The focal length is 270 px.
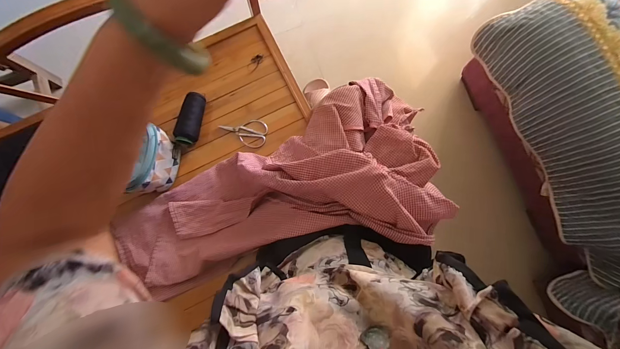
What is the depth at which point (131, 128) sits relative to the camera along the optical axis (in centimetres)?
21.2

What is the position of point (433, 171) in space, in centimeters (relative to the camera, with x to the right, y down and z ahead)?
(22.3, -0.5, 48.2)

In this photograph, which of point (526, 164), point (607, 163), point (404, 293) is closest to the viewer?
point (404, 293)

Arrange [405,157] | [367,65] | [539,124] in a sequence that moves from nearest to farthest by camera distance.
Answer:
[405,157] → [539,124] → [367,65]

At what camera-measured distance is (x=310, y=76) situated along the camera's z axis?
1036 mm

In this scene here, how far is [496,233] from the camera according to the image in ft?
3.298

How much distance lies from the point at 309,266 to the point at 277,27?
907 millimetres

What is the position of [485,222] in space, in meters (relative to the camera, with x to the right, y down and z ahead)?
(0.681, 0.187, 1.038)

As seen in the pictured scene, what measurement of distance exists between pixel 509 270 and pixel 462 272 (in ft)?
3.139

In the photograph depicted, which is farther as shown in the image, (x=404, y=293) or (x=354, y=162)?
(x=354, y=162)

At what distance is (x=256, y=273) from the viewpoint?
0.306 meters

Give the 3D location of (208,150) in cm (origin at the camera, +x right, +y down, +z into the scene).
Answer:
(-25.1, -6.1, 66.3)

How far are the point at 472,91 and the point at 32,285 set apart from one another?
1.155 m

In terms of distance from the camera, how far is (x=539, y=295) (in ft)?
2.872

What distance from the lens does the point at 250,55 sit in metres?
0.735

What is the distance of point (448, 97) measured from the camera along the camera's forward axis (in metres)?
1.038

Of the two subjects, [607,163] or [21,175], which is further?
[607,163]

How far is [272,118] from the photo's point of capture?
2.205 ft

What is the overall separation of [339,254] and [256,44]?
0.599 metres

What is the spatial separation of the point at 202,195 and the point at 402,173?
0.451 meters

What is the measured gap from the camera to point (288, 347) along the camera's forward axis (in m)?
0.209

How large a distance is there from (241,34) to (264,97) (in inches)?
7.35

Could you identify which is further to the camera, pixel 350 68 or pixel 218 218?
pixel 350 68
